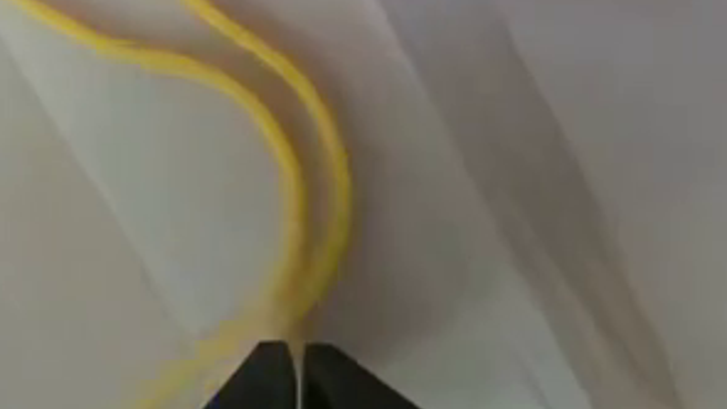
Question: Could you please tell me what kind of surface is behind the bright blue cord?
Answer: The cord is actually yellow rather than blue, and the surface behind it is pale.

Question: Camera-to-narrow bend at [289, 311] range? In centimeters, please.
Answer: 11 cm

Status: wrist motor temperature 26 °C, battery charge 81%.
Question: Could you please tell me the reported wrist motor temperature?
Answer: 26 °C

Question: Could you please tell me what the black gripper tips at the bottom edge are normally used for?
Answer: Gripping and holding objects

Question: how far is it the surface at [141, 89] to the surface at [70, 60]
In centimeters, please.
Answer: 1 cm

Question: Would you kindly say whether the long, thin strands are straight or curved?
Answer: The strands are curved.

